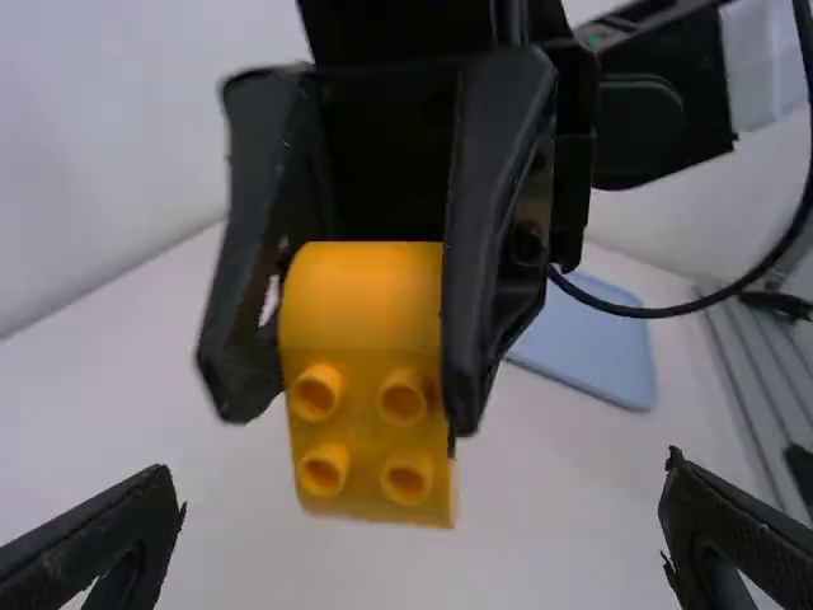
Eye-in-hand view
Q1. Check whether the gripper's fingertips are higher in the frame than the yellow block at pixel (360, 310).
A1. no

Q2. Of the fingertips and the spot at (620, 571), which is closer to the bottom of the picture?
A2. the spot at (620, 571)

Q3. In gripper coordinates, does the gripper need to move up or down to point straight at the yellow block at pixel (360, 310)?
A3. up

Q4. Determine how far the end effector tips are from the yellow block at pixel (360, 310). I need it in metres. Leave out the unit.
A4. 0.037

